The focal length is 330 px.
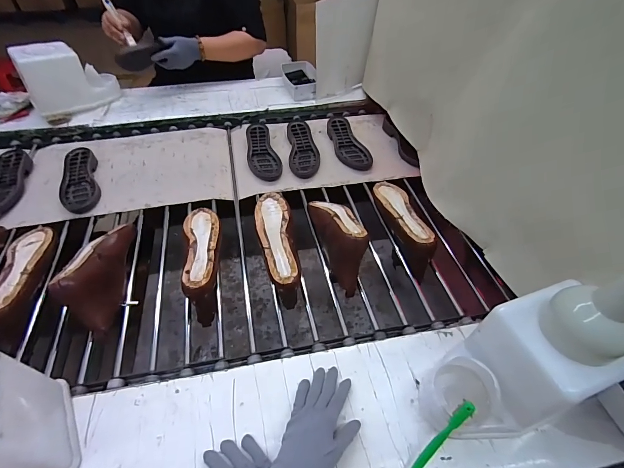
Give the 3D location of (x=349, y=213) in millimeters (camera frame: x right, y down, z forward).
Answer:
(84, -46, 737)

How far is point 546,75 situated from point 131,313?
82.1 centimetres

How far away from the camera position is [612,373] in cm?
40.0

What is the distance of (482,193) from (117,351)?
0.729 m

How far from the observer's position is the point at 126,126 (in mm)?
1056

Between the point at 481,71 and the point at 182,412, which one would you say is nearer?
the point at 182,412

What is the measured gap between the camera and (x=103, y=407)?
49.9 centimetres

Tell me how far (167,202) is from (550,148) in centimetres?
81.2

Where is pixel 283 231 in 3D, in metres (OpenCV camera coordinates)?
(-0.060, -0.006, 0.701)

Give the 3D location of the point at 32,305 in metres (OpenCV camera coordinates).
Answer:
(-0.546, 0.139, 0.642)

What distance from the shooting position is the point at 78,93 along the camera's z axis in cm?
105.0

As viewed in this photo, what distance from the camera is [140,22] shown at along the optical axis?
124.3 cm

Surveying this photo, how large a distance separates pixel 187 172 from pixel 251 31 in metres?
0.622

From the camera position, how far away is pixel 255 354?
58.5 centimetres

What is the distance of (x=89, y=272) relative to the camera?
609 millimetres

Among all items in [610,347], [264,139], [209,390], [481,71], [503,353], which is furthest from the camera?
[264,139]

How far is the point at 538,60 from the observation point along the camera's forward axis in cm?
49.1

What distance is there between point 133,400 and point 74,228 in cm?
48.7

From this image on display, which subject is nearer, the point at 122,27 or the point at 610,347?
the point at 610,347

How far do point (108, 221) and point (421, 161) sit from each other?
0.795 m

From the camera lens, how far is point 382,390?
0.521m

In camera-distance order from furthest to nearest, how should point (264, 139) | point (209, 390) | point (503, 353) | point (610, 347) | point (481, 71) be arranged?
1. point (264, 139)
2. point (481, 71)
3. point (209, 390)
4. point (503, 353)
5. point (610, 347)

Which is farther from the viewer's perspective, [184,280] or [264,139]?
[264,139]
